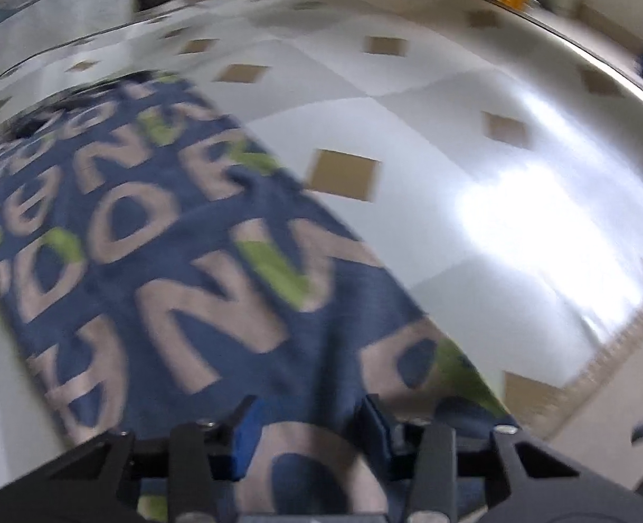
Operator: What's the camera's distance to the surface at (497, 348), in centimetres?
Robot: approx. 18.0 cm
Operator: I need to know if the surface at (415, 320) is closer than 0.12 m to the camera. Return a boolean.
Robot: false
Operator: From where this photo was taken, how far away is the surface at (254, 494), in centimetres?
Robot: approx. 13.9 cm
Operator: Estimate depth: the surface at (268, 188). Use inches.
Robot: approx. 9.7 in
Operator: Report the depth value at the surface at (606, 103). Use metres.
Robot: approx. 0.311 m
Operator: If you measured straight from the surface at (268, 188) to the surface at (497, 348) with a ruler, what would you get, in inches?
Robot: approx. 6.5 in
